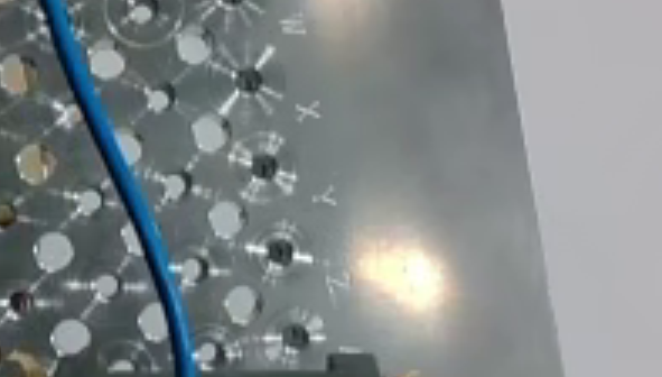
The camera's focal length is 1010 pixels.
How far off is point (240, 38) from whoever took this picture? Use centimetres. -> 23.2cm
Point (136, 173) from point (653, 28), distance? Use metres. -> 0.132m
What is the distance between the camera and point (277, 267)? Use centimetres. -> 23.1cm
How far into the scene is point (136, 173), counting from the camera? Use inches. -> 8.8in
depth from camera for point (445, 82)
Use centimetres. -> 24.4cm
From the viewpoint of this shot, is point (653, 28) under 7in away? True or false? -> false
